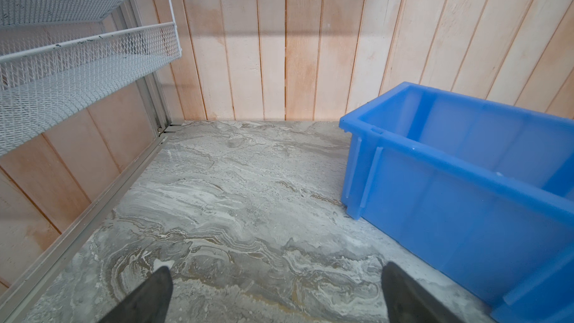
Prompt: The bin at x=455, y=216 on the left side of the tool? Return a boolean.
Response: False

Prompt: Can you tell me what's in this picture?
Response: A blue plastic container sits on a grey marble-patterned surface by a wood-plank wall, with a white mesh rack on the left and two dark gripper tips at the bottom edge.

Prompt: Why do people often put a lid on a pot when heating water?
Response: A lid traps heat and steam, so the water comes to a boil faster.

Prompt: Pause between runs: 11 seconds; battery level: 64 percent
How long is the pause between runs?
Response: The pause between runs is 11 seconds.

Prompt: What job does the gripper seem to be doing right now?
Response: No clear task; it isn't holding anything visible.

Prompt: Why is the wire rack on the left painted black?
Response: It's actually white.

